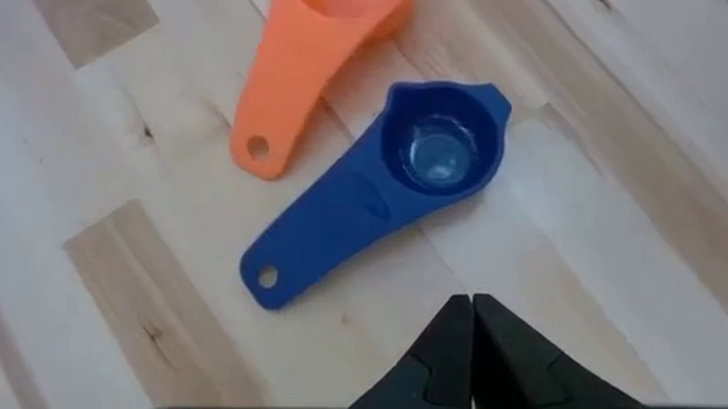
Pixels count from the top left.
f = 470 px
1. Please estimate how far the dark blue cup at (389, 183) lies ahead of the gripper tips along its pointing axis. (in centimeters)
Still 9.0 cm.
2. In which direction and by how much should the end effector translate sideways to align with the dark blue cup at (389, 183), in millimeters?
Probably 26 mm to the left.
